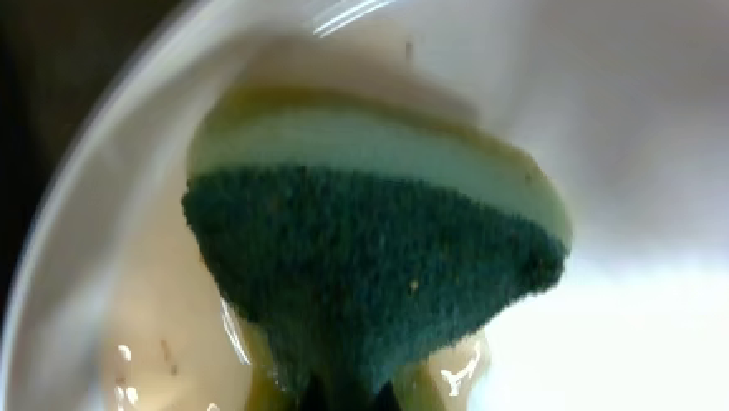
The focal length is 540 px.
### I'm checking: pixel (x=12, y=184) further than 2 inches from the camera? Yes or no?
yes

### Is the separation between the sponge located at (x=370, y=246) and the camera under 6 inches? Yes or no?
yes

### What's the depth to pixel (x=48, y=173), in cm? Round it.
9 centimeters.

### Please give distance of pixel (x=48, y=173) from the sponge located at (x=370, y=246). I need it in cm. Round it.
~6 centimeters

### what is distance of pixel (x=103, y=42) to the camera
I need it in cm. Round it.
The depth is 9 centimeters.

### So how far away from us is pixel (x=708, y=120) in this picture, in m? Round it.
Looks like 0.11 meters.

